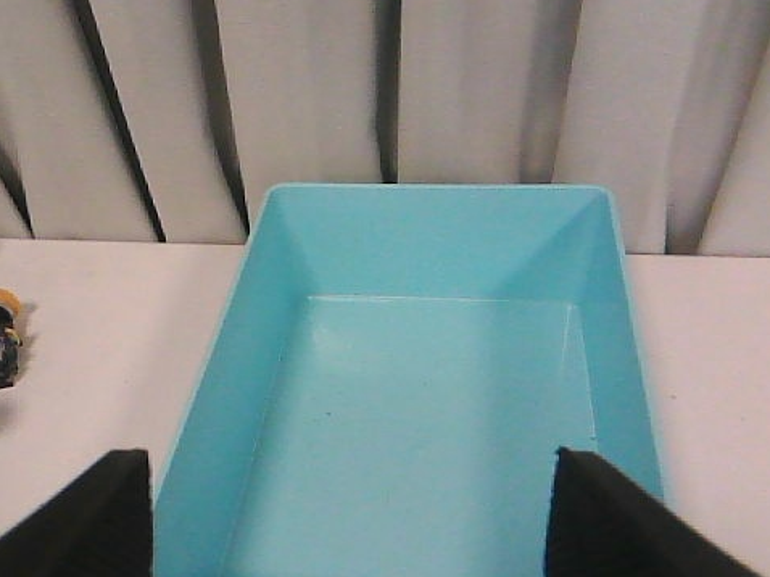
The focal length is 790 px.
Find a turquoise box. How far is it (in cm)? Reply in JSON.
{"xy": [424, 336], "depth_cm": 57.7}
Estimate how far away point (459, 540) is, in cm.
45.4
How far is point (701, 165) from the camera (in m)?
0.59
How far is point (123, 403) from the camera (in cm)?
55.5
